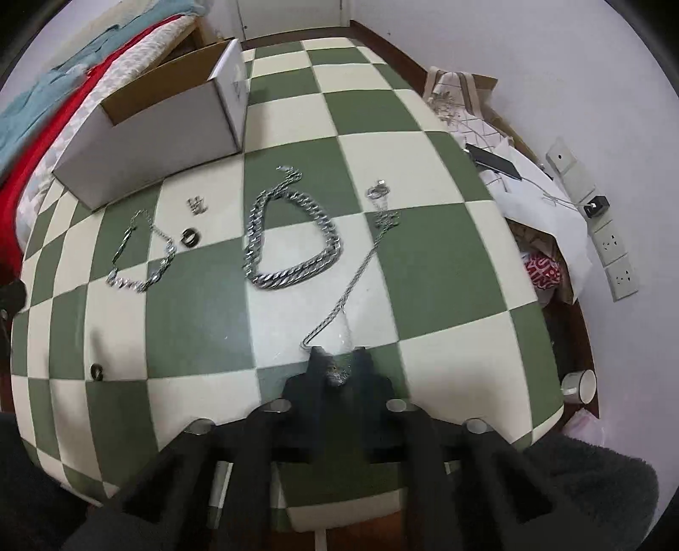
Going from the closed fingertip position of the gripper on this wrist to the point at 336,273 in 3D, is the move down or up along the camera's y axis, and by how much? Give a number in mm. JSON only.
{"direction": "up", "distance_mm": 45}

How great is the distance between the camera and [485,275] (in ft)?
0.475

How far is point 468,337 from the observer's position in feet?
0.435

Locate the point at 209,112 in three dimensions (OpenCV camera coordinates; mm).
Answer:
(-89, -122, 135)

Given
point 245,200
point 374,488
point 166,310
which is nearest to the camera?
point 374,488

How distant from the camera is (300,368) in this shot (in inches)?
5.05

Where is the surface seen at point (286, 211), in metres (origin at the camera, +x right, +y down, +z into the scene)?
(-0.032, -0.048, 0.159)

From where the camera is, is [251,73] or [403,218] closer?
[403,218]

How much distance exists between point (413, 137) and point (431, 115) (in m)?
0.051

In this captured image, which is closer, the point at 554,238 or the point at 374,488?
the point at 374,488

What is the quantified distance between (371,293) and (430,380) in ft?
0.187

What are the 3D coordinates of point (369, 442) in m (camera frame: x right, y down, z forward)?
(0.009, 0.046, 0.067)

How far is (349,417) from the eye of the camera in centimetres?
12.0

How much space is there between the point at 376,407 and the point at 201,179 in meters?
0.195

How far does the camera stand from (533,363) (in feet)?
0.415

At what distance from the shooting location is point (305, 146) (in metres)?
0.179

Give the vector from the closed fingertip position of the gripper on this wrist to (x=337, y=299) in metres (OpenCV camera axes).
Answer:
(-0.001, -0.031, 0.011)

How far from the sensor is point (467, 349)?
0.429 feet

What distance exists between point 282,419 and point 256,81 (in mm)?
331

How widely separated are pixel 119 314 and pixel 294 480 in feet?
0.512

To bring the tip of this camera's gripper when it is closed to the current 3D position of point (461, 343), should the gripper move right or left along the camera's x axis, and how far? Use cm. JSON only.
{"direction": "right", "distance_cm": 6.8}

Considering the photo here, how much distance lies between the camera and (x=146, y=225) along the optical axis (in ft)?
0.521

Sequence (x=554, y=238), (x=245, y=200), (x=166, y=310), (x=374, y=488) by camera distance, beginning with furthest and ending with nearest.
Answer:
(x=554, y=238)
(x=245, y=200)
(x=166, y=310)
(x=374, y=488)

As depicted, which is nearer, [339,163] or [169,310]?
[169,310]

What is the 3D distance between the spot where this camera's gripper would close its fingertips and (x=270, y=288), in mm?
54

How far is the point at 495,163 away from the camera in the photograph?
49.2cm

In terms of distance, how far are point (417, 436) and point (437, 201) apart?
0.487 feet
